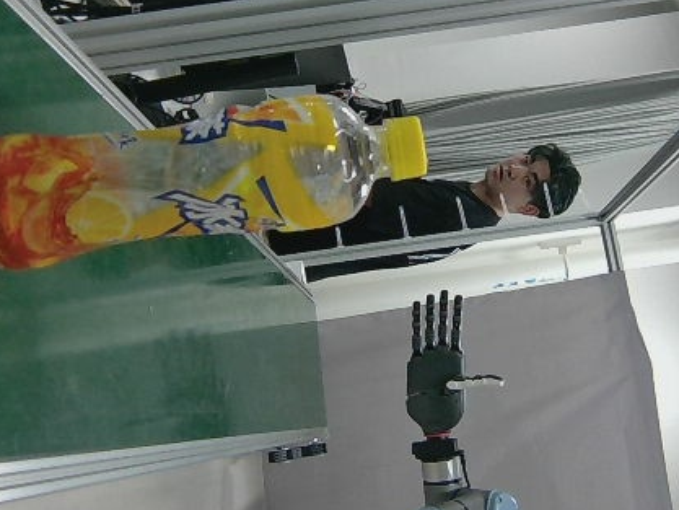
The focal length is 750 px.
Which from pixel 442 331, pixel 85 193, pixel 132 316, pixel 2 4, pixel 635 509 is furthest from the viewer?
pixel 635 509

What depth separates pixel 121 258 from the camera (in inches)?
21.68

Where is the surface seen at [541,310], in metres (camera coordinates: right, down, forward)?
(0.490, 0.135, 1.799)

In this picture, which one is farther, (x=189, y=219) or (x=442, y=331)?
(x=442, y=331)

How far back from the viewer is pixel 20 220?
35.6 cm

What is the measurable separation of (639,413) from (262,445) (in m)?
1.112

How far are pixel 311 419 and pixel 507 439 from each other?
0.605 metres

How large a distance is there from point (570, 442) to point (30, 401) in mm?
1541

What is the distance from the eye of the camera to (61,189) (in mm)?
361

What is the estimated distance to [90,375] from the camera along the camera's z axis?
18.96 inches

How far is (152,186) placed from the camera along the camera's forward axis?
14.02 inches

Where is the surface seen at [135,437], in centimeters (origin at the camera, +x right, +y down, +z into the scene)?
(-14.0, 12.6, 54.4)

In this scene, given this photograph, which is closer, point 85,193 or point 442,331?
point 85,193

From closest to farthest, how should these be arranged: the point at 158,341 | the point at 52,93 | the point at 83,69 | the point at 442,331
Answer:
the point at 52,93 → the point at 83,69 → the point at 158,341 → the point at 442,331

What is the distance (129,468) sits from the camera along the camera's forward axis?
533 millimetres

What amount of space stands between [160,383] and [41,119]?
0.782 feet

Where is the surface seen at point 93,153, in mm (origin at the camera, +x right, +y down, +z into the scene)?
(-117, -48, 368)

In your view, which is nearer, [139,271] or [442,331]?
[139,271]

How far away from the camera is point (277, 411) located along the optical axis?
1.077m

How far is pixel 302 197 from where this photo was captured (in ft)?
1.138

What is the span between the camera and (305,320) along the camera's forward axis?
143.9 centimetres

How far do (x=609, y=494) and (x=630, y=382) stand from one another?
0.260 m

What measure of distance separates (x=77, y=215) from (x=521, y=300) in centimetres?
155.9
